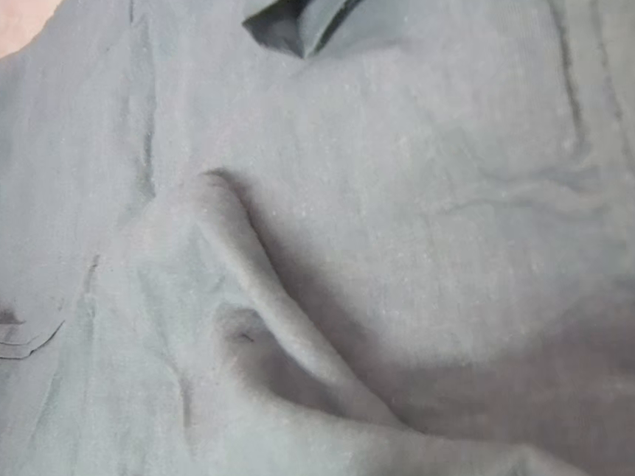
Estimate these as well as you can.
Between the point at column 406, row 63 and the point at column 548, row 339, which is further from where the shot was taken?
The point at column 406, row 63.
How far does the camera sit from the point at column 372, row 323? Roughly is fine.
13cm.
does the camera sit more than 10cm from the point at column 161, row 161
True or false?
True.
